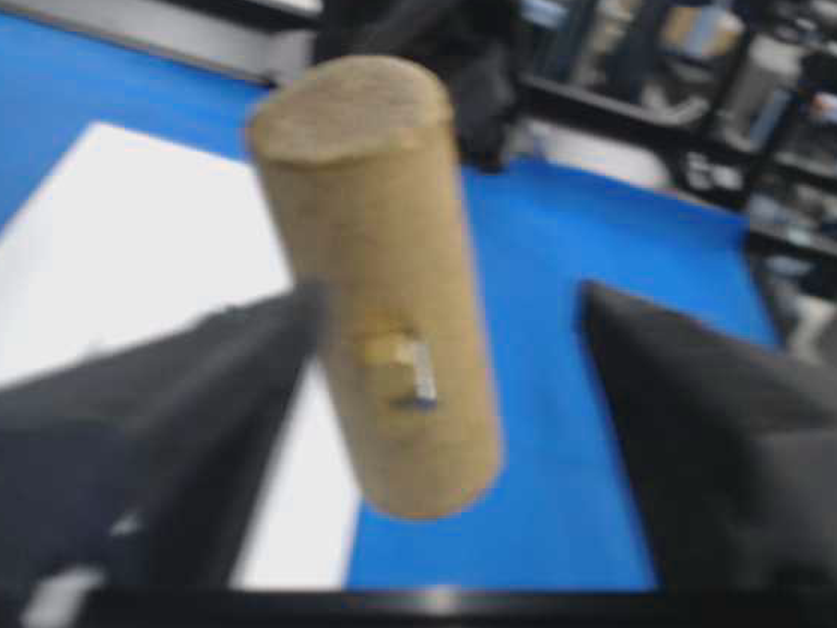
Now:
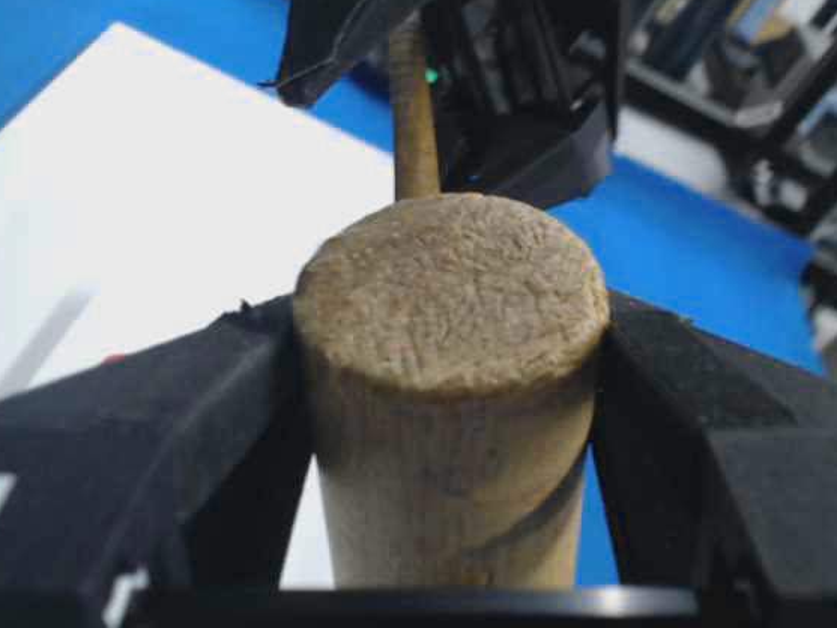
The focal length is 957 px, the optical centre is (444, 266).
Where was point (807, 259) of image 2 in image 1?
[743, 228]
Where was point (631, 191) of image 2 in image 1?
[575, 195]
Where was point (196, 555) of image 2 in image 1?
on the gripper
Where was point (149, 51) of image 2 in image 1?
[130, 142]
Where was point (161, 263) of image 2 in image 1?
[167, 308]
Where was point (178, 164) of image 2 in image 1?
[169, 229]
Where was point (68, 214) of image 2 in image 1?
[82, 280]
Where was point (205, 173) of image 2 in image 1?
[193, 232]
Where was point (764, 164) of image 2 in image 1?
[697, 154]
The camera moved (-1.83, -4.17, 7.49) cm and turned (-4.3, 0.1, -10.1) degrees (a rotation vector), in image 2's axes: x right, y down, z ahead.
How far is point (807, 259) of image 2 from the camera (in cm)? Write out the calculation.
Match in image 1: (743, 228)
Lens distortion: small
Corrected for the turn = (743, 228) rotated by (4.3, -0.1, 10.1) degrees = (751, 209)
Disparity in x = 751 - 807 = -56 px
Pixels from centre = 751 - 444 = 307 px
Depth = (focal length × move right - pixels from centre × move ahead) / disparity = (957 × (-1.83) - 307 × 7.49) / (-56) = (-1751.31 - 2299.43) / (-56) = -4050.74 / (-56) = 72.3 cm
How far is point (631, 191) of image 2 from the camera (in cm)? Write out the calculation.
Match in image 1: (575, 195)
Lens distortion: small
Corrected for the turn = (575, 195) rotated by (4.3, -0.1, 10.1) degrees = (591, 147)
Disparity in y = 147 - 191 = -44 px
Pixels from centre = 147 - 266 = -119 px
Depth = (focal length × move down - pixels from centre × move ahead) / disparity = (957 × (-4.17) - (-119) × 7.49) / (-44) = (-3990.69 - (-891.31)) / (-44) = -3099.38 / (-44) = 70.4 cm
